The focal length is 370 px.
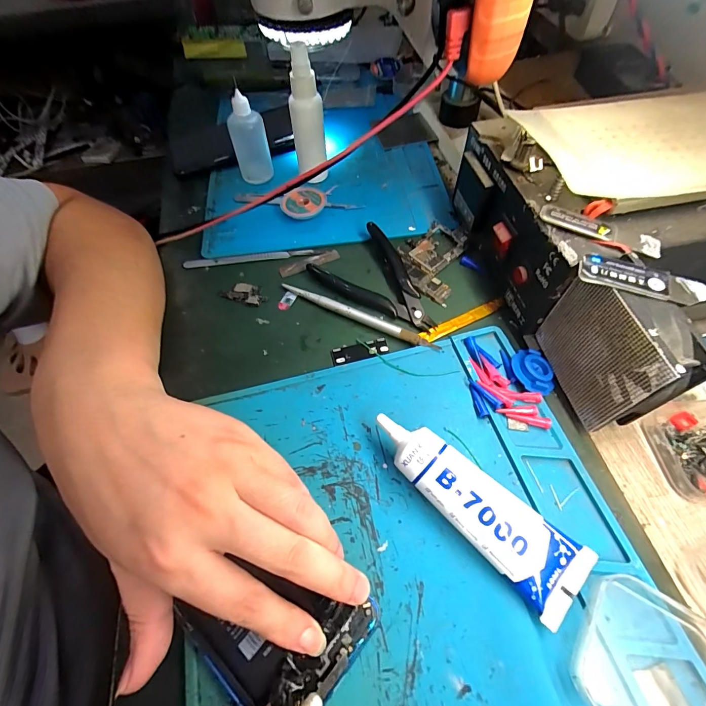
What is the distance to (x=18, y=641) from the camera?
10.25 inches

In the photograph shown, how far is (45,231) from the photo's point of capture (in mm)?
262

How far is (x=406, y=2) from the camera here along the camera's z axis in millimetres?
309

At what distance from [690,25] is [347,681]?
64.5 cm

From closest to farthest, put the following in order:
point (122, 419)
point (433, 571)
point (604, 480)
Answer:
point (122, 419) → point (433, 571) → point (604, 480)

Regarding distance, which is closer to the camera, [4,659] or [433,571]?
[433,571]

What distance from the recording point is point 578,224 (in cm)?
23.0

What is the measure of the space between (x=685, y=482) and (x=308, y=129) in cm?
42.2

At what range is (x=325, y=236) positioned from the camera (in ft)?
1.18

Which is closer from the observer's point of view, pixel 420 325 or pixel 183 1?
pixel 420 325

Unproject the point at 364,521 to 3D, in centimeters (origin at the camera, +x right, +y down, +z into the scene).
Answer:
(0.7, 10.2, 22.6)

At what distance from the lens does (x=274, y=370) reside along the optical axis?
0.28m

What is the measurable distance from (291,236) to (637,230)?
0.27 meters

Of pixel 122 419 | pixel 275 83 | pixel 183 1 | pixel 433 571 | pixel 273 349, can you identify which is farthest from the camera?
pixel 183 1

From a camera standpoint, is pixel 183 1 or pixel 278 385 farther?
pixel 183 1

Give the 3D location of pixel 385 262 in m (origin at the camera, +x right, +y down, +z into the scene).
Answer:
(0.030, -0.083, 0.343)

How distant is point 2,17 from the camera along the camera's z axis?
2.151ft

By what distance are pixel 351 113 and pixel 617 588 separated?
0.55 meters

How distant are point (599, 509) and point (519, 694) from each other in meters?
0.11

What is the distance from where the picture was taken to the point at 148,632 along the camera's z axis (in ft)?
0.56

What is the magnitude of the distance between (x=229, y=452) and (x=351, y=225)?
25.8 cm

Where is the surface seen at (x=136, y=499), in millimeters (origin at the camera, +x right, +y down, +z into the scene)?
(-94, 63, 161)

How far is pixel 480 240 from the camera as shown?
1.070 ft
